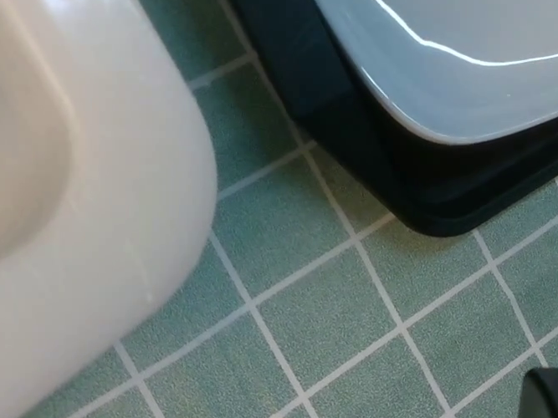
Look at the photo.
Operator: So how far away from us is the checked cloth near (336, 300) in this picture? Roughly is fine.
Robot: 0.28 m
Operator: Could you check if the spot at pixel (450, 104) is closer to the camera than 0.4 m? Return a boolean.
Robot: True
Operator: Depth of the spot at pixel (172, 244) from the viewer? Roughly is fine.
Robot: 0.12 m
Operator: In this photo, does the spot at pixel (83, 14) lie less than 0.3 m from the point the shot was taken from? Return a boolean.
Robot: True
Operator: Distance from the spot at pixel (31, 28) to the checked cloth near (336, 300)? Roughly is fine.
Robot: 0.19 m
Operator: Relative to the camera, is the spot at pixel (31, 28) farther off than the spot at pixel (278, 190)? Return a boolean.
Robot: False
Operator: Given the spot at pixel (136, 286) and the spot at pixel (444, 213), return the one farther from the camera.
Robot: The spot at pixel (444, 213)
